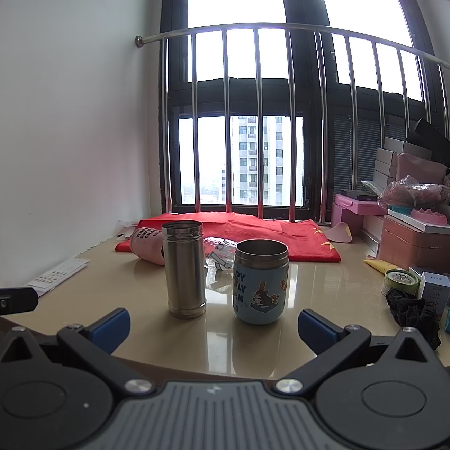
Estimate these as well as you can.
In image terms, the vertical direction the blue cartoon cup must move to reach the plastic wrapper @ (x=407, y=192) is up.
Which way the blue cartoon cup moves to reach the plastic wrapper, left or right in the image: right.
Pushing the blue cartoon cup to the plastic wrapper moves it, in depth from the camera, farther
